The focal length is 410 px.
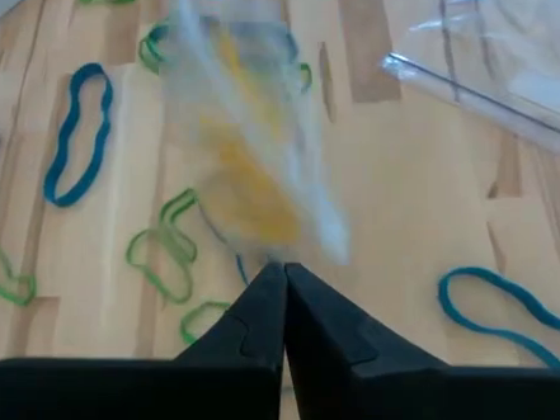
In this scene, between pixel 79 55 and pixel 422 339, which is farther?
pixel 79 55

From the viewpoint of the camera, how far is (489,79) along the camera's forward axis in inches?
14.99

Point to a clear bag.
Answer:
[240, 133]

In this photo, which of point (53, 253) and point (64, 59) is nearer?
point (53, 253)

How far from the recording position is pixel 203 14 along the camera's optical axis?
17.40 inches

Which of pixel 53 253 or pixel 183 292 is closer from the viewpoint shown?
pixel 183 292

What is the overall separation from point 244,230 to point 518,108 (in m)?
0.256

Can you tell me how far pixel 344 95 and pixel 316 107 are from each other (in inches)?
1.10

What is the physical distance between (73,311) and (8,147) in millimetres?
198

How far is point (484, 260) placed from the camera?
0.322m

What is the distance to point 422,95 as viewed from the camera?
38.1 cm

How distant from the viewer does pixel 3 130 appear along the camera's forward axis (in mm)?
411

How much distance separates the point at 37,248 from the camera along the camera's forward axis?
1.170ft

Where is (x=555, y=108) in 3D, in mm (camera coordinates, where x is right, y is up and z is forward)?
(230, 85, 364)

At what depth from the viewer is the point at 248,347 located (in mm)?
62

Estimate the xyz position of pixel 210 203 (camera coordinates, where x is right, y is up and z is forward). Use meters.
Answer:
(-0.062, 0.006, 0.358)

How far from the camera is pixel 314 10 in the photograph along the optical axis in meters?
0.430

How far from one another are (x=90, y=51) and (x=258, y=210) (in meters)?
0.277
